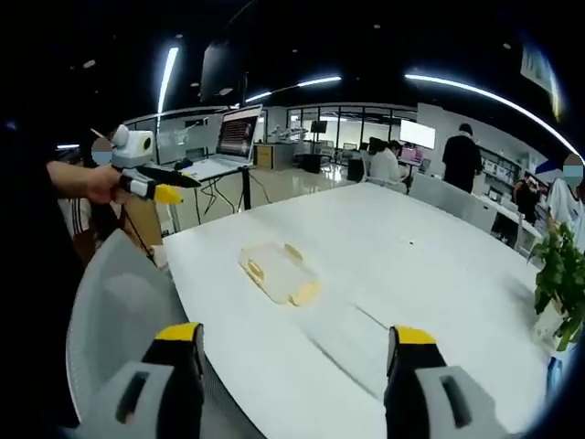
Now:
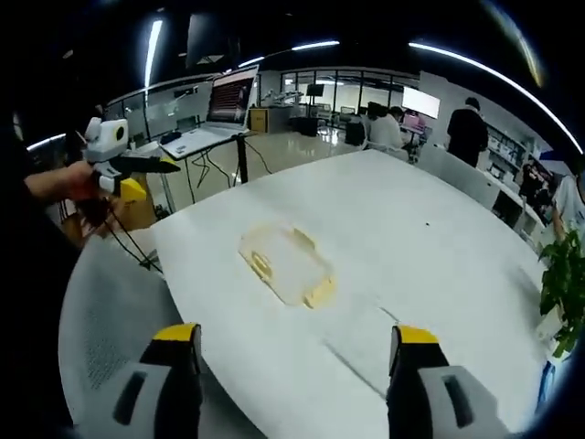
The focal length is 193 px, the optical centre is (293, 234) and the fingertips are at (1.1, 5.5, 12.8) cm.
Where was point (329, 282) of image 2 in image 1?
[313, 286]
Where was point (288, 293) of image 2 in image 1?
[276, 293]
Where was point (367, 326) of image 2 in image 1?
[348, 323]
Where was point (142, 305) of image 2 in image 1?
[149, 305]
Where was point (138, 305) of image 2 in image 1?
[146, 305]
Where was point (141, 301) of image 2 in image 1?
[149, 302]
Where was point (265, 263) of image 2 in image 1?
[259, 268]
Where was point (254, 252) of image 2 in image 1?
[250, 260]
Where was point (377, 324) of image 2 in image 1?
[356, 321]
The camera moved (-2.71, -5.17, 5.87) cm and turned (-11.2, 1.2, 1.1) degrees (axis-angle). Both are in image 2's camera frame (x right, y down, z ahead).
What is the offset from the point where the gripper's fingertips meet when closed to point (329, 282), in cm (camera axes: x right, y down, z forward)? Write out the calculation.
Same point in image 1: (313, 286)
Lens distortion: small
With the camera's turn undone = (313, 286) rotated by (11.2, -1.2, -1.1) degrees = (309, 247)
Shift in y = 247 - 282 = -35 px
Pixels from centre = 247 - 234 = 13 px
Depth = (focal length · move down - pixels from centre · move ahead) / shift = (193 · (-5.17) - 13 · 5.87) / (-35) = (-997.81 - 76.31) / (-35) = -1074.12 / (-35) = 30.7 cm
Right of the camera ≈ 5.8 cm
Down from the camera ≈ 7.9 cm
From the fingertips = (right, down, depth) - fingertips = (5.8, 7.9, 30.7) - (1.1, 5.5, 12.8) = (4.7, 2.4, 17.9) cm
Between the fingers? no
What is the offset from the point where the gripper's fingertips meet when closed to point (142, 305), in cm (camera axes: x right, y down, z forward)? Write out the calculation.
Same point in image 1: (149, 305)
Lens distortion: too large to triangulate
Depth ≈ 20.2 cm
Right of the camera ≈ -22.1 cm
Down from the camera ≈ 10.3 cm
From the fingertips = (right, down, depth) - fingertips = (-22.1, 10.3, 20.2) - (1.1, 5.5, 12.8) = (-23.2, 4.8, 7.4) cm
Between the fingers? no
